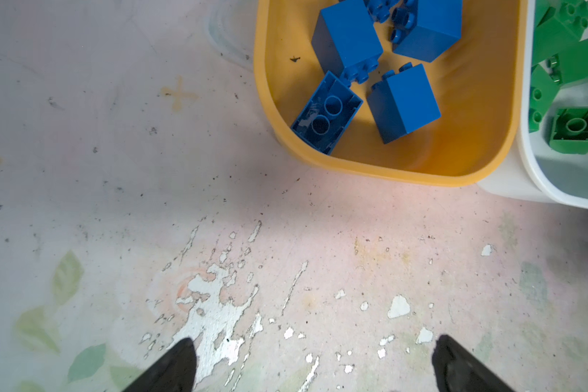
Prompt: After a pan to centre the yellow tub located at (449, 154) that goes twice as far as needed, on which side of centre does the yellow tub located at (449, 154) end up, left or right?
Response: Left.

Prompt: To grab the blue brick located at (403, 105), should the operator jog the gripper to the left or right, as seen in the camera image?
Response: Right.

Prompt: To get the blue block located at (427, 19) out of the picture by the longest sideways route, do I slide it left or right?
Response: Left.

